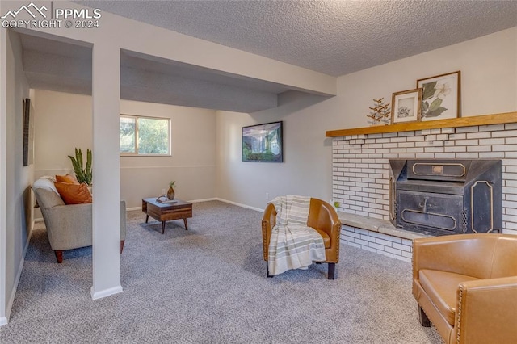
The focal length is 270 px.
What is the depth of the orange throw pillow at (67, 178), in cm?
413.5
